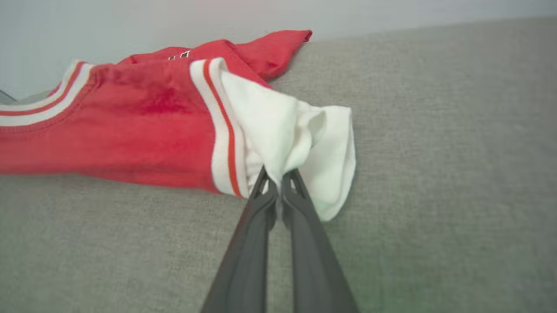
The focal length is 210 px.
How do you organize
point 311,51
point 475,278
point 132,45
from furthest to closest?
1. point 132,45
2. point 311,51
3. point 475,278

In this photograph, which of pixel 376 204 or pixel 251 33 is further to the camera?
pixel 251 33

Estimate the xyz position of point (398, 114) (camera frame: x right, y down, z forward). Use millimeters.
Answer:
(94, -30, 162)

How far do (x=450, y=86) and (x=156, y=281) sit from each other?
0.26 metres

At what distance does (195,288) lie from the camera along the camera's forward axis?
11.8cm

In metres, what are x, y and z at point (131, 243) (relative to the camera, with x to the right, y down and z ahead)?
(-0.099, 0.062, 0.141)

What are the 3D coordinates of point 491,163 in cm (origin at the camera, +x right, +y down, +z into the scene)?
(13.5, 0.6, 12.8)

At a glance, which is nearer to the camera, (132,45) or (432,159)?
(432,159)

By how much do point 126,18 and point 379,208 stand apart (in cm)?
52.1

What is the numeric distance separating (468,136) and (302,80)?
140 millimetres

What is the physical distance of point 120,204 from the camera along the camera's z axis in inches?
6.39

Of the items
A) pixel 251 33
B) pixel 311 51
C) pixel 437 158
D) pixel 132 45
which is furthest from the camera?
pixel 132 45

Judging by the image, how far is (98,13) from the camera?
38.5 centimetres

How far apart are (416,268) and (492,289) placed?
0.04m

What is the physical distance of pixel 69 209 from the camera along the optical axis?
0.17m

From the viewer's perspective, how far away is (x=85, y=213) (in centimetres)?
16.4

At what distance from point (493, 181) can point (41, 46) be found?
0.80 metres

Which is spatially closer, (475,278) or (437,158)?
(475,278)

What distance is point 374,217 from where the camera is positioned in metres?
0.12

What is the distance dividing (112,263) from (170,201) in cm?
5.2

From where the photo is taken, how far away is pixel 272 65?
0.22 m

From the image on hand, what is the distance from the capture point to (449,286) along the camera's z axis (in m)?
0.10

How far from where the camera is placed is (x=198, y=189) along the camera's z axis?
155mm
